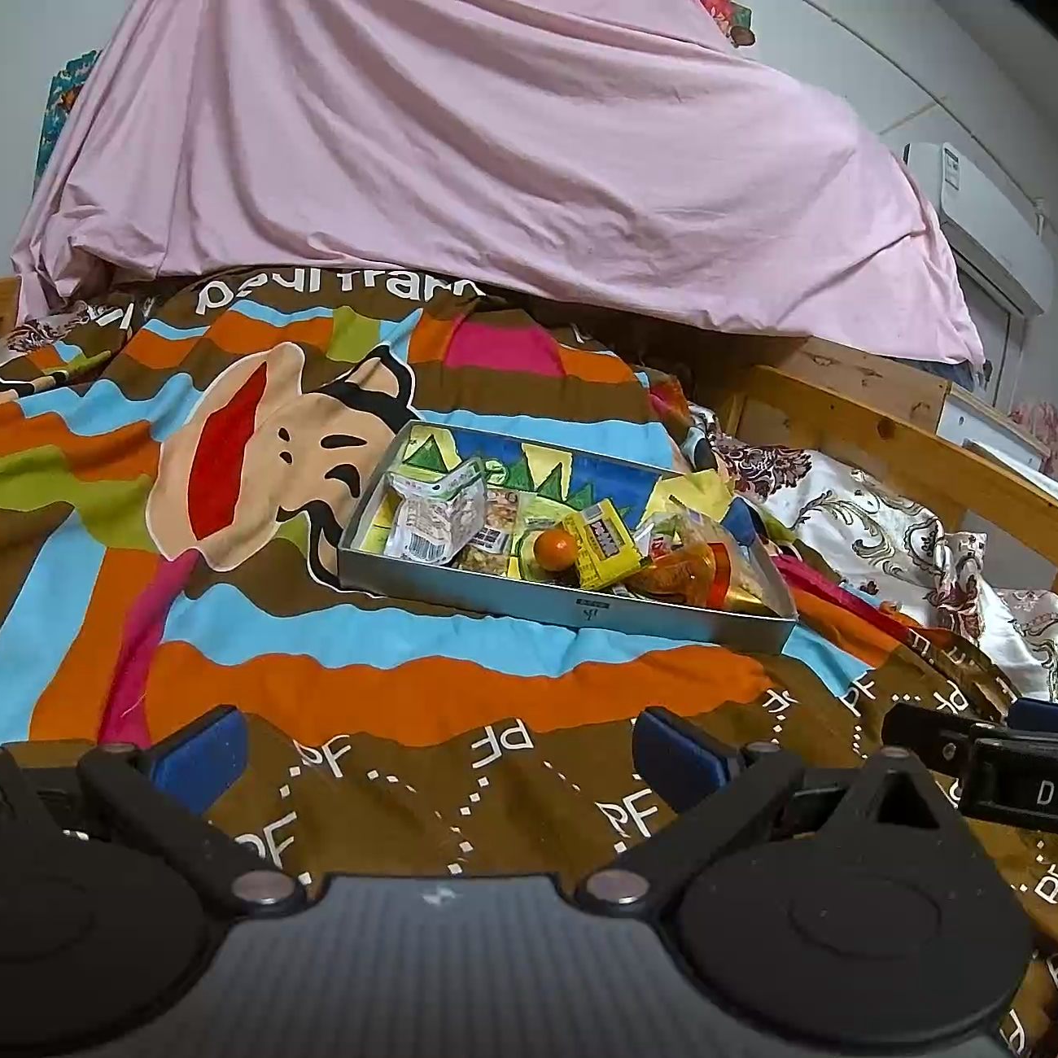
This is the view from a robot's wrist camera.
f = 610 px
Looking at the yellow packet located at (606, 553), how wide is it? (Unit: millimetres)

44

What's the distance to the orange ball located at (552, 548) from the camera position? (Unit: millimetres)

456

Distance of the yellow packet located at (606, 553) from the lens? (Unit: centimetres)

45.1

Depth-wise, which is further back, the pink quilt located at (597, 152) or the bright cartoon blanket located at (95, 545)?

pink quilt

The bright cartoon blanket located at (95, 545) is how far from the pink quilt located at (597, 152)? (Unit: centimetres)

79.2

